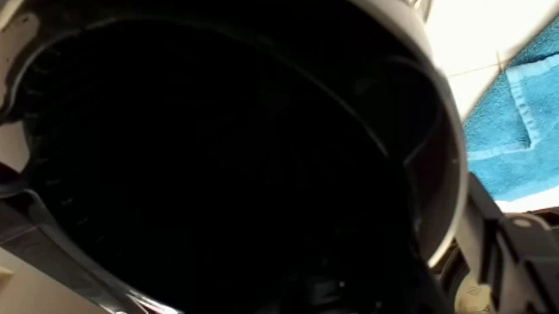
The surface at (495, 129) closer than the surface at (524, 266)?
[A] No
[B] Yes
A
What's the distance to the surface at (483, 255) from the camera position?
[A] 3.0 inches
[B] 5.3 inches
B
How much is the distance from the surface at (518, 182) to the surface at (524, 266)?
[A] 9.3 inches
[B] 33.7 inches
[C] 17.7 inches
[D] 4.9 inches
C
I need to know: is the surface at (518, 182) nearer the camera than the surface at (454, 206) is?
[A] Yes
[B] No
B
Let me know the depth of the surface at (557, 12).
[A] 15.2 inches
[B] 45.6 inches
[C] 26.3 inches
A
